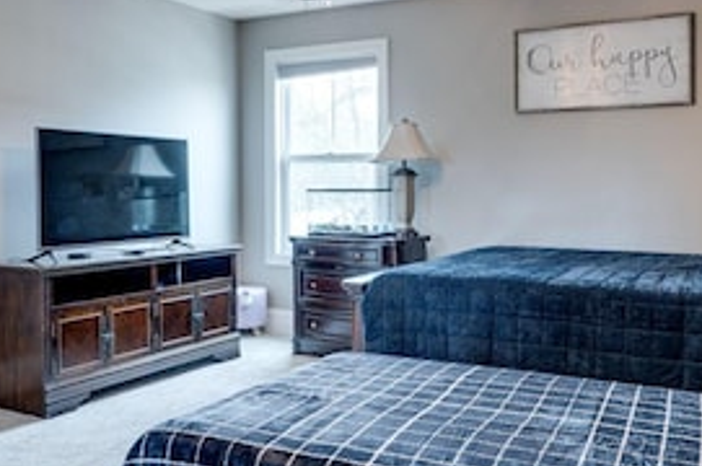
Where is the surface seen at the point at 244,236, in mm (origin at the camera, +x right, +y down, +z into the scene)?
(-826, 11, 5902)

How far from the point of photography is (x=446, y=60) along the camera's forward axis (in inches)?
197

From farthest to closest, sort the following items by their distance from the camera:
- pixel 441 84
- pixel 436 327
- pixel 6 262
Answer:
pixel 441 84, pixel 6 262, pixel 436 327

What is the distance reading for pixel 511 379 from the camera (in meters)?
2.57

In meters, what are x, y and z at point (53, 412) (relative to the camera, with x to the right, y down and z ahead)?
(-1.49, 0.89, 3.87)

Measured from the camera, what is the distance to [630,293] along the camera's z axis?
284cm

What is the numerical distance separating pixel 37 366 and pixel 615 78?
11.8 ft

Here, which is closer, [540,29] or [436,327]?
[436,327]

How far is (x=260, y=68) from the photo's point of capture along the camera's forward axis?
5.73m

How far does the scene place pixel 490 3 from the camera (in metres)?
4.83

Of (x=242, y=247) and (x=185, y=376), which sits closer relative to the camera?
(x=185, y=376)

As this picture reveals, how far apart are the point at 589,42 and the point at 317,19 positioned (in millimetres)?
2021

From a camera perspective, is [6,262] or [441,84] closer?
[6,262]

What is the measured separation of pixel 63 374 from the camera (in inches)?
154

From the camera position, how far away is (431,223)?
5159mm

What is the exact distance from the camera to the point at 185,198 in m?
5.04

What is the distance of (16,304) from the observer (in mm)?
3959

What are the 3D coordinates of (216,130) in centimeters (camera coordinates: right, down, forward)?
(-101, -79, 565)

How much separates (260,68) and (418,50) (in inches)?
52.3

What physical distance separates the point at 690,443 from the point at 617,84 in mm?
2992

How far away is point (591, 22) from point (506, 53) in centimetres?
57

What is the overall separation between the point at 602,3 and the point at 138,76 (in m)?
3.02

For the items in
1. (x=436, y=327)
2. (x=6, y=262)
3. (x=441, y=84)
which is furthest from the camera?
(x=441, y=84)
